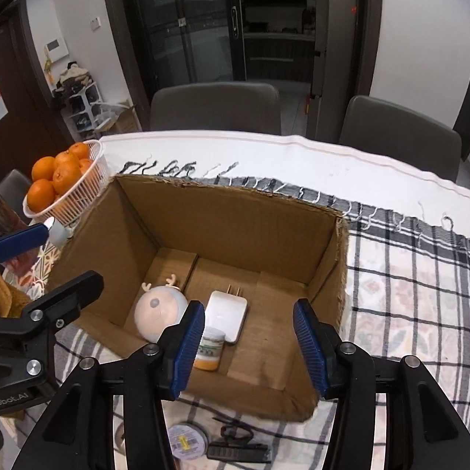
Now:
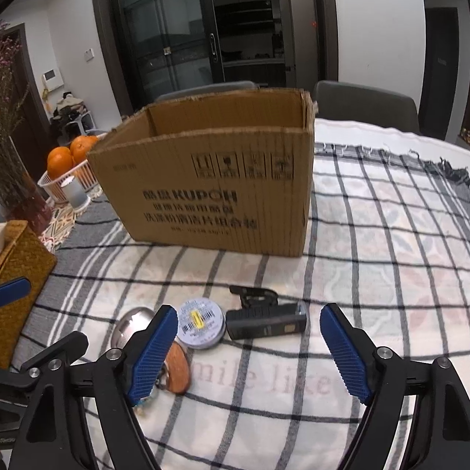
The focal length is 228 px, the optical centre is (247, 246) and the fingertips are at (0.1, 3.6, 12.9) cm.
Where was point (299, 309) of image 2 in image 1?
[267, 454]
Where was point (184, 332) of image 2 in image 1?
[173, 449]
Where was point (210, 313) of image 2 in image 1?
[194, 440]
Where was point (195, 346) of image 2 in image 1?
[182, 459]
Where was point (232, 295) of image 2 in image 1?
[214, 422]
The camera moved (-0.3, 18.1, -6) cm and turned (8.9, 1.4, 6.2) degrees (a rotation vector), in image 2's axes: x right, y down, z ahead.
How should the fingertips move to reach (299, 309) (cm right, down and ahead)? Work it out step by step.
Match in image 1: (267, 454)
Lens distortion: too large to triangulate
Depth by eye ≈ 18.6 cm
Right of the camera ≈ 4.4 cm
Down from the camera ≈ 5.4 cm
From the fingertips = (right, down, depth) − fingertips = (4.4, 5.4, 18.6) − (0.1, 3.6, 12.9) = (4.3, 1.8, 5.7) cm
Would closing now pinch that exact spot? no
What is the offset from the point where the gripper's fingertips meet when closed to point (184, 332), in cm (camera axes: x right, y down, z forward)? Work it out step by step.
Match in image 1: (173, 449)
Lens distortion: too large to triangulate
Depth by eye ≈ 19.1 cm
Right of the camera ≈ -5.8 cm
Down from the camera ≈ 7.7 cm
From the fingertips = (right, down, depth) − fingertips = (-5.8, 7.7, 19.1) − (0.1, 3.6, 12.9) = (-5.9, 4.1, 6.2) cm
Would closing now pinch that exact spot? no
